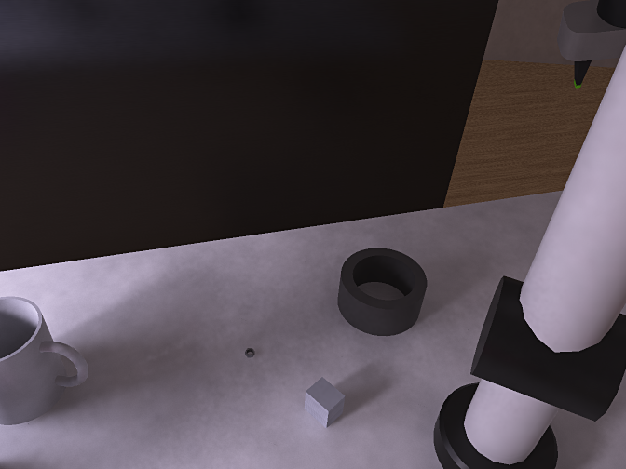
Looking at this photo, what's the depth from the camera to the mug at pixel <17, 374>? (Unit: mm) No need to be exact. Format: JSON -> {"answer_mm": 481}
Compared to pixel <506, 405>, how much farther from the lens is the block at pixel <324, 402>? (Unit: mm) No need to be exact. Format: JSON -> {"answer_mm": 89}
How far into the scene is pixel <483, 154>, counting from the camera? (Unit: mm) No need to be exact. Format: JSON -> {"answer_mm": 2705}
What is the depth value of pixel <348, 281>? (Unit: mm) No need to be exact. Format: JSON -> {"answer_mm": 624}
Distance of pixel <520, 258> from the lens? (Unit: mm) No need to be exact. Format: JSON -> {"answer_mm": 744}
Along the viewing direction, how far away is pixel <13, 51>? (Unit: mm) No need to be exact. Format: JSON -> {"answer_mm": 840}
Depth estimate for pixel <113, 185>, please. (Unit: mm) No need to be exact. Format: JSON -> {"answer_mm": 1042}
